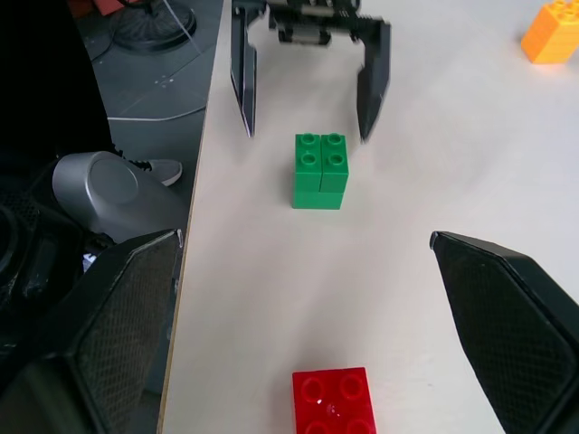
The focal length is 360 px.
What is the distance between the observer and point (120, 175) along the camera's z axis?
38.7cm

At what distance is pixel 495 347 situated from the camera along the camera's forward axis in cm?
7.1

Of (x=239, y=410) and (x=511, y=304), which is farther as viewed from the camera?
(x=239, y=410)

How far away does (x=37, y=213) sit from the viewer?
0.982 ft

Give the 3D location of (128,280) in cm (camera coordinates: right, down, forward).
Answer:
(-3.0, 1.2, 6.8)

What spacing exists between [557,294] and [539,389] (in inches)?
0.66

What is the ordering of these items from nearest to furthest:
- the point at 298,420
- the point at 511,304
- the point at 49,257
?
the point at 511,304, the point at 298,420, the point at 49,257

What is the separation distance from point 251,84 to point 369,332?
0.539 ft

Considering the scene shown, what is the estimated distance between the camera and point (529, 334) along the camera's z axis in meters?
0.062

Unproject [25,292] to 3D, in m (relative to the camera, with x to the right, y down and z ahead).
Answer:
(-0.197, 0.058, 0.269)

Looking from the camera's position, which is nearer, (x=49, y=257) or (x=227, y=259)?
(x=227, y=259)

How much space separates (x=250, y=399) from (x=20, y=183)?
0.308m

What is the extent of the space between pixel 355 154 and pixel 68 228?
0.865ft

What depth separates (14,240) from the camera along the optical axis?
0.271m

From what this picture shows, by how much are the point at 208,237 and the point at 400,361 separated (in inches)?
5.12

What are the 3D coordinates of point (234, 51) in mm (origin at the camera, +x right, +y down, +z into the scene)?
(-31, -103, 220)

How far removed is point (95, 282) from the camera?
65 mm

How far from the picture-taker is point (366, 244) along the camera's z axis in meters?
0.219

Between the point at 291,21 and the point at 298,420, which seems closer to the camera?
the point at 298,420

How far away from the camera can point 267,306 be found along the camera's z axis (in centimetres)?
19.9

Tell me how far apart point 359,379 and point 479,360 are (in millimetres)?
76

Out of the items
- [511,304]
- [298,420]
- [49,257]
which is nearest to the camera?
[511,304]

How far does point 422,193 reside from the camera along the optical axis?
0.238 metres
